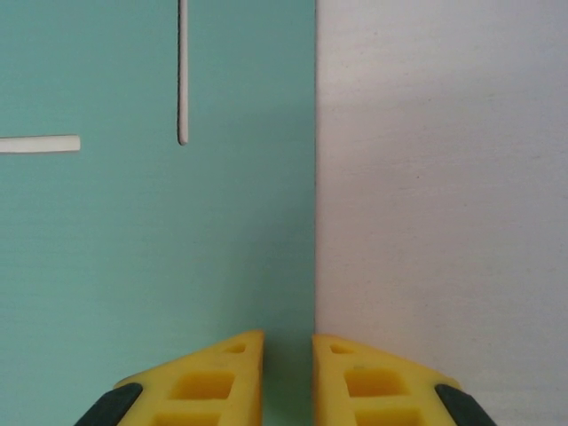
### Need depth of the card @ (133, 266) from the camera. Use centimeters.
~8.9 cm

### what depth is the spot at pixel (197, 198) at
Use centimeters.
~8.6 cm

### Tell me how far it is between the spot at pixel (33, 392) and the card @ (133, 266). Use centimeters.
~5.1 cm

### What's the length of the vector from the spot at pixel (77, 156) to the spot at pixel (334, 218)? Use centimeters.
~6.9 cm

